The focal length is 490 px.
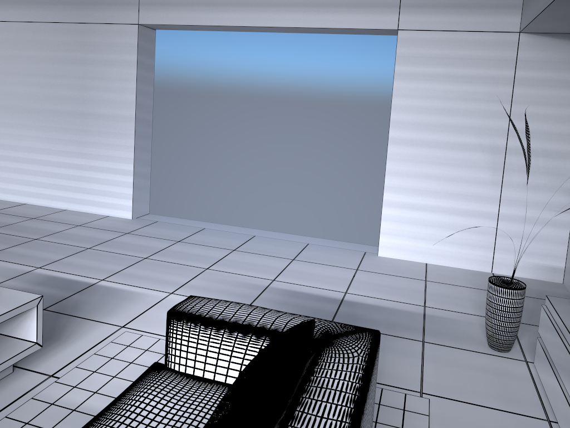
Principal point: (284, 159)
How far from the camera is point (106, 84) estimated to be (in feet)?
18.6

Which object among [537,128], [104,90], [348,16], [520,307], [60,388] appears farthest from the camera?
[104,90]

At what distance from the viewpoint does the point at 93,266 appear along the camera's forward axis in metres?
4.09

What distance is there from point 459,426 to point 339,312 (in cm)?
128

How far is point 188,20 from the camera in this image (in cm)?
529

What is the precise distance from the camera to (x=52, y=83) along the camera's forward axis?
231 inches

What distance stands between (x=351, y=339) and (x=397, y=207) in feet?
9.92

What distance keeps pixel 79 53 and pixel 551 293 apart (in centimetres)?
546

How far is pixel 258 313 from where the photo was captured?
209cm

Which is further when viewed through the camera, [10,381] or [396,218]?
[396,218]

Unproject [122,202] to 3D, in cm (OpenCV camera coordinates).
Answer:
(-190, 50, 573)

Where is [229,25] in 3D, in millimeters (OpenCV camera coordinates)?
(-589, -1408, 5162)

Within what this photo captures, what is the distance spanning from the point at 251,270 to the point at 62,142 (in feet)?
10.3

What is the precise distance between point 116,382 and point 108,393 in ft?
0.32

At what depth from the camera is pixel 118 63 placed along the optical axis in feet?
18.3

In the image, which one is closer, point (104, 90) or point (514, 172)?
point (514, 172)

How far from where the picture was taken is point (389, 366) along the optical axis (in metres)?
2.81

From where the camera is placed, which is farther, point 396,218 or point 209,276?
point 396,218

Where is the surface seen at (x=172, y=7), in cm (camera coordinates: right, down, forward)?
(-122, -165, 533)

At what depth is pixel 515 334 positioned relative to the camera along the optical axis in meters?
3.01

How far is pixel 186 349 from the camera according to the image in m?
2.06

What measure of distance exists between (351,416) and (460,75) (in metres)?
3.75

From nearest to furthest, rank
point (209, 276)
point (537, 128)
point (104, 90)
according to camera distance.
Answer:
point (209, 276), point (537, 128), point (104, 90)
